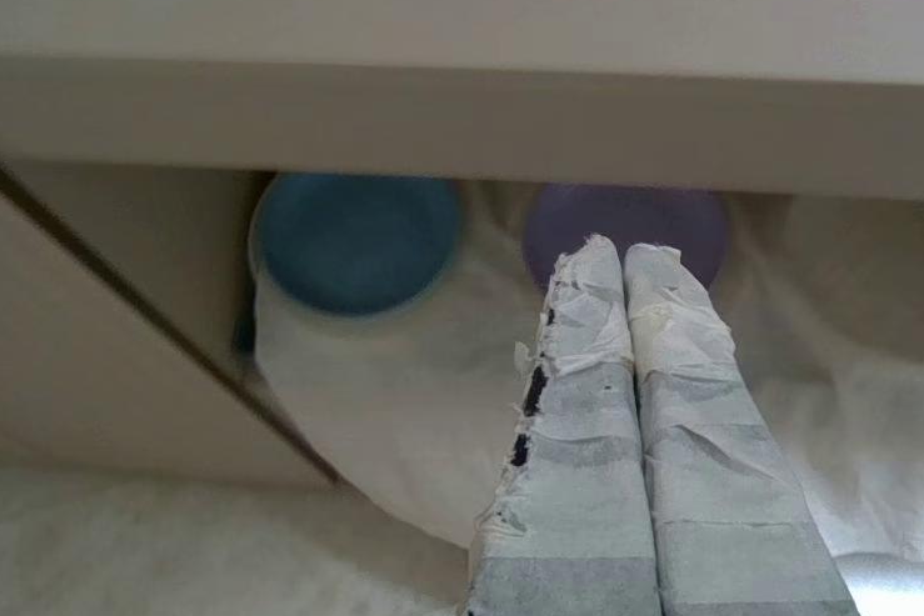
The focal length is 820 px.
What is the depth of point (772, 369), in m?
0.782
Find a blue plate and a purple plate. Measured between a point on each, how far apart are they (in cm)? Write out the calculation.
Blue plate: pixel (359, 241), depth ≈ 82.5 cm
Purple plate: pixel (628, 223), depth ≈ 82.9 cm
Offset in the image plane ≈ 27.3 cm
Depth offset = 82.9 − 82.5 = 0.4 cm
Straight-line distance = √(offset in the image plane² + depth offset²) = √(27.3² + 0.4²) = 27.3 cm
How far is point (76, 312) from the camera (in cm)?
64.7
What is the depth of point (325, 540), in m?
1.188
